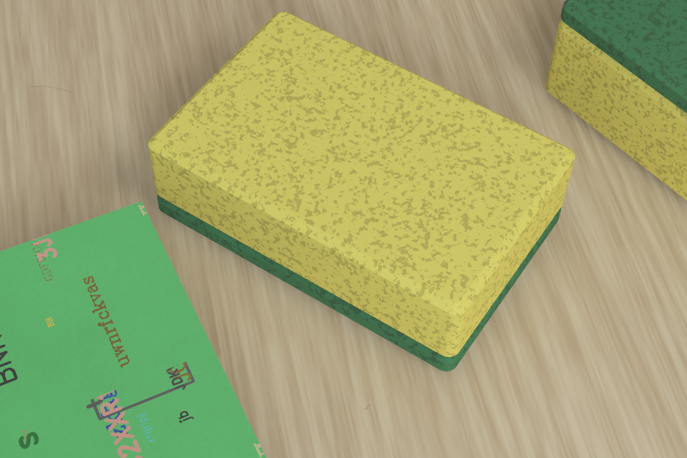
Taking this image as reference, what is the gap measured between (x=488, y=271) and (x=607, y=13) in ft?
0.293

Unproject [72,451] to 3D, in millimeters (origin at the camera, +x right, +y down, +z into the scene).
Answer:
(-59, 48, 263)

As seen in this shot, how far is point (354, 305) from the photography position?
0.304 metres

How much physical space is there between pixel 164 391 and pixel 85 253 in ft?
0.144

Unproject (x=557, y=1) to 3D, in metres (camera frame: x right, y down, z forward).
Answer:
(0.068, -0.072, 0.383)

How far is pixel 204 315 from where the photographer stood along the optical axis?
31.1 cm

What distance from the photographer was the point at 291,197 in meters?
0.298

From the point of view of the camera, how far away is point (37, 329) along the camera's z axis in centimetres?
28.1

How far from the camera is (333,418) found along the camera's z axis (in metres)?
0.294

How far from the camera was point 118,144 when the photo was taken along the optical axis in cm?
34.5

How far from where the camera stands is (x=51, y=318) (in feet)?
0.929

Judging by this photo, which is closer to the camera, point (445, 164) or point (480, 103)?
point (445, 164)

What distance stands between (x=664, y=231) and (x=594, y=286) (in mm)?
28

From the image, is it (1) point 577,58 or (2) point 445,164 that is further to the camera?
(1) point 577,58

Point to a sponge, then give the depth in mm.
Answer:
(362, 185), 300 mm

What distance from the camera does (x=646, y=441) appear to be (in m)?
0.292

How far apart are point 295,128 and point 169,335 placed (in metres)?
0.065

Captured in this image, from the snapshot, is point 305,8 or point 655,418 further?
point 305,8
